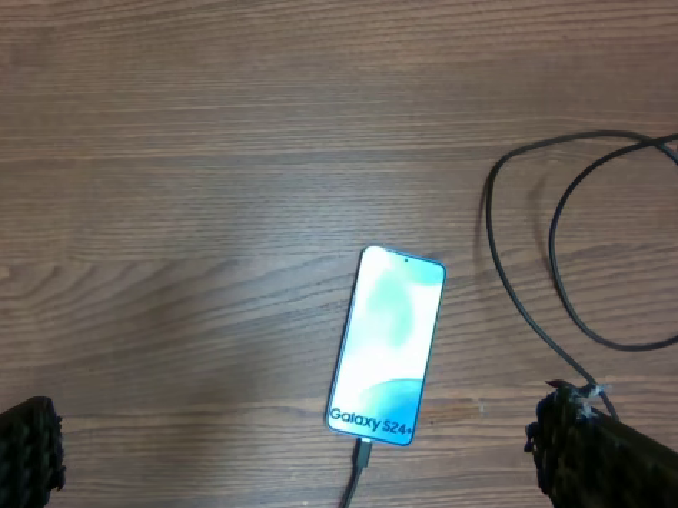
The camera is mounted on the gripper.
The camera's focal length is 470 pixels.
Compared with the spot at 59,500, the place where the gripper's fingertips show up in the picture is higher.
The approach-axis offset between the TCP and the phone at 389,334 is 10.0 in.
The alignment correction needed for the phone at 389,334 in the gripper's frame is 3.5 in right and 6.2 in down.
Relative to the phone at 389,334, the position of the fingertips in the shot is lower.
